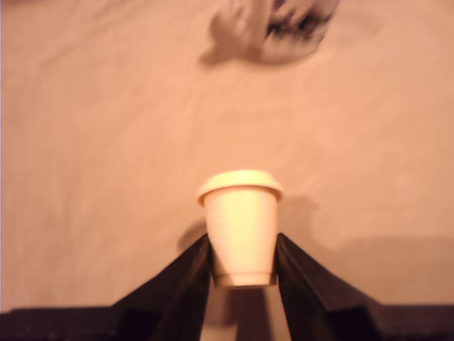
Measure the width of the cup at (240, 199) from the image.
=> 2.7 centimetres.
